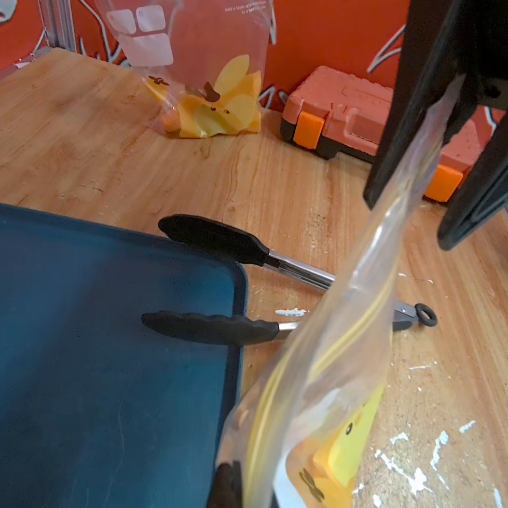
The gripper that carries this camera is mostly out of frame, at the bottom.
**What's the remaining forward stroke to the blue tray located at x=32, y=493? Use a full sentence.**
Moving straight along its axis, the tool tip reaches the level of the blue tray located at x=32, y=493 after 5.6cm.

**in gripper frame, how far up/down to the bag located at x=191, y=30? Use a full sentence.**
The TCP, moving up or down in the gripper's frame to center on the bag located at x=191, y=30, needs to go 14.3cm up.

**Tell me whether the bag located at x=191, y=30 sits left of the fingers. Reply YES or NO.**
YES

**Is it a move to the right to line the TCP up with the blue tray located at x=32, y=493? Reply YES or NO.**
NO

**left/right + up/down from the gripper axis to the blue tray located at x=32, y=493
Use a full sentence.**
In the gripper frame, pointing the fingers straight at the blue tray located at x=32, y=493 calls for a shift of 11.5cm left and 8.9cm down.

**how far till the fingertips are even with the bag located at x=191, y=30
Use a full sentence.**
Only counting the approach direction, the bag located at x=191, y=30 is forward of the fingertip plane by 37.1cm.

